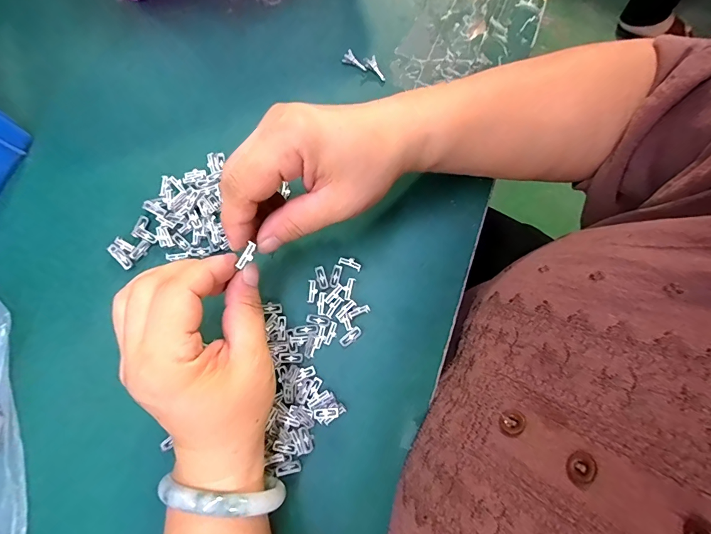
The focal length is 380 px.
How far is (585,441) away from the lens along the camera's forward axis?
17.9 cm

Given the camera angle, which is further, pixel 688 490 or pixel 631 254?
pixel 631 254

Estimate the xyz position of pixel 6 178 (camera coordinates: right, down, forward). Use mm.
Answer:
(-274, -69, 296)

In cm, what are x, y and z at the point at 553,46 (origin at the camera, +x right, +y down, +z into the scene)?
(57.2, -63.7, 110.4)

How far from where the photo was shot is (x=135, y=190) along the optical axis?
0.296 meters

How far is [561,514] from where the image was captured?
0.169 metres

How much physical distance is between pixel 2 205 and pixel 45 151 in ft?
0.173

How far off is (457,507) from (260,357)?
12.7 centimetres

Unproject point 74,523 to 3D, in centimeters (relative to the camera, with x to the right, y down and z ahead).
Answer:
(-18.5, 16.9, 25.0)

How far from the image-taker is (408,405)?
259mm

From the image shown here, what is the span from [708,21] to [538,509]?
1.687m

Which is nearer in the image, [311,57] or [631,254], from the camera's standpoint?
[631,254]

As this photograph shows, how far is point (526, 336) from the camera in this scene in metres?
0.221

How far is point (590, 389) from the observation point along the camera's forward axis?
187 mm

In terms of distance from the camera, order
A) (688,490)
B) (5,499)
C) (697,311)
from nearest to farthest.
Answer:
(688,490)
(697,311)
(5,499)

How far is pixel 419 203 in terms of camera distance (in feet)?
0.952

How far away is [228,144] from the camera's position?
29.8cm

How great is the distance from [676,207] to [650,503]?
0.493 ft

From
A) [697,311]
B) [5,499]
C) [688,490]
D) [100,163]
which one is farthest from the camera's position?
[100,163]

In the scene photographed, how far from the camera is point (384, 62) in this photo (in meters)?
0.308

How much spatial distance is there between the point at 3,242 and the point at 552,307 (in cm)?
38.6

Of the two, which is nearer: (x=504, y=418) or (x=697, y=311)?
(x=697, y=311)
